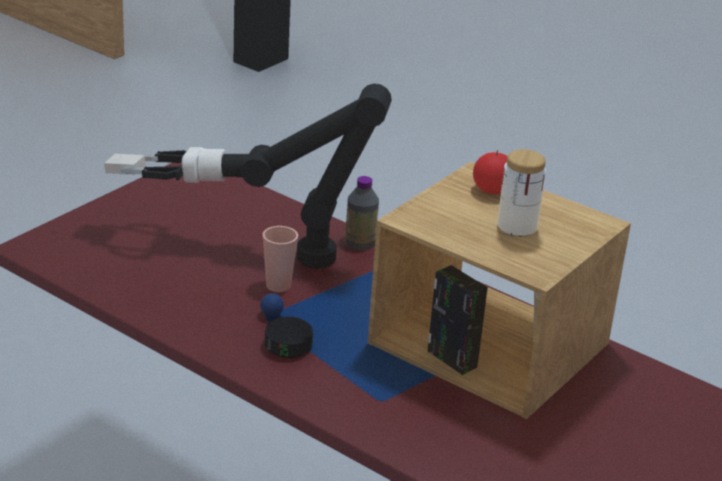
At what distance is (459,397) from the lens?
2.356 meters

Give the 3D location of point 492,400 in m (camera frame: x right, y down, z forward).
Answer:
(0.221, 0.271, 2.347)

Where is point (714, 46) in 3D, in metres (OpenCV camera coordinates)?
(1.484, -0.812, 5.833)

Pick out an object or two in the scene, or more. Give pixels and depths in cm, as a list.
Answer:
- ball (271,305): 250.0 cm
- cup (279,257): 255.2 cm

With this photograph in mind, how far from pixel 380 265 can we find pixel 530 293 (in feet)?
5.789

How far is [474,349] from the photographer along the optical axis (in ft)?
7.827

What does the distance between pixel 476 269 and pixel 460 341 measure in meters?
1.832

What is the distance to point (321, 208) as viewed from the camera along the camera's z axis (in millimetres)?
2614

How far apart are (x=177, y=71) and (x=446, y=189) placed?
3.011 metres

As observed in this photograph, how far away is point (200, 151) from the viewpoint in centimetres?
263.4

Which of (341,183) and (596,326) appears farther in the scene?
(341,183)

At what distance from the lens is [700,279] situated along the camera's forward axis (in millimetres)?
4217

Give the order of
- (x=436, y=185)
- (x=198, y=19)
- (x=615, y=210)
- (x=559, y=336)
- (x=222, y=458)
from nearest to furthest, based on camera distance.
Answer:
(x=559, y=336), (x=436, y=185), (x=222, y=458), (x=615, y=210), (x=198, y=19)

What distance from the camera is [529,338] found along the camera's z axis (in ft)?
8.212

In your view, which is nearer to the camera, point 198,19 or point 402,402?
point 402,402

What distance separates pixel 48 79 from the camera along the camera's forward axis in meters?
5.157

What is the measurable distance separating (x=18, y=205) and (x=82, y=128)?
0.563 m

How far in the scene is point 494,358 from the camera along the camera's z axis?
244.2 cm
